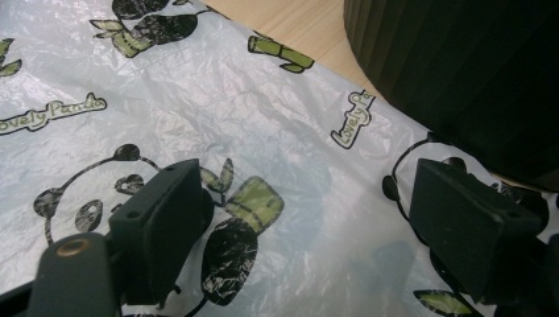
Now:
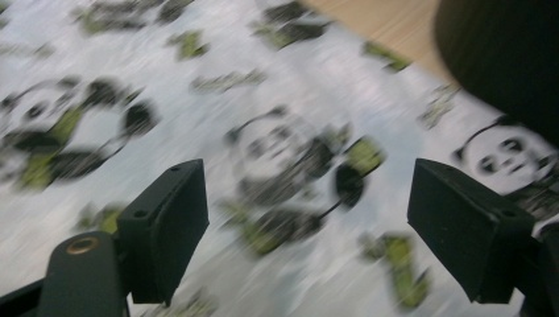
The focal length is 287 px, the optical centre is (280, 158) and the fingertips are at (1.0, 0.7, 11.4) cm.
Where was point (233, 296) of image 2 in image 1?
out of view
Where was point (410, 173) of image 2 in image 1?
[322, 219]
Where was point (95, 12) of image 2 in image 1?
out of view
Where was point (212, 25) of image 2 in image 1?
[31, 30]
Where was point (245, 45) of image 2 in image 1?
[78, 56]
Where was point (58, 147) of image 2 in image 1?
out of view
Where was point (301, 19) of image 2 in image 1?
[166, 8]
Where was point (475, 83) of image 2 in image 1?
[392, 89]
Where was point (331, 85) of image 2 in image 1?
[207, 101]
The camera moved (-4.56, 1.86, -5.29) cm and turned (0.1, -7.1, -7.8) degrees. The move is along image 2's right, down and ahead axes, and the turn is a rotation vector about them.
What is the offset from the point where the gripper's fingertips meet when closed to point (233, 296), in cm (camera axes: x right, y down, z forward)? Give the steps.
In image 1: out of view, so can't triangulate
Depth ≈ 12.5 cm
Right of the camera = (x - centre x) · depth / focal length = (233 - 280) · 12.5 / 287 = -2.0 cm
Down from the camera = (y - centre y) · depth / focal length = (296 - 158) · 12.5 / 287 = 6.0 cm
Offset = (right, down, depth) - fingertips = (-2.0, 6.0, 12.5) - (1.0, 0.7, 11.4) = (-3.0, 5.3, 1.1) cm
Between the fingers? no
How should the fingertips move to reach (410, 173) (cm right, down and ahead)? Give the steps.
In image 1: (322, 219)
Lens distortion: small
Without the rotation = (322, 219) rotated by (-0.1, 7.1, 7.8) degrees = (350, 229)
Disparity in x = 350 - 410 = -60 px
Pixels from centre = 350 - 280 = 70 px
Depth = (focal length · move right - pixels from centre · move ahead) / disparity = (287 · (-4.56) - 70 · (-5.29)) / (-60) = (-1308.72 - (-370.3)) / (-60) = -938.42 / (-60) = 15.6 cm
Right of the camera = (x - centre x) · depth / focal length = (410 - 280) · 15.6 / 287 = 7.1 cm
Down from the camera = (y - centre y) · depth / focal length = (173 - 158) · 15.6 / 287 = 0.8 cm
Offset = (right, down, depth) - fingertips = (7.1, 0.8, 15.6) - (1.0, 0.7, 11.4) = (6.1, 0.1, 4.2) cm
Between the fingers? no
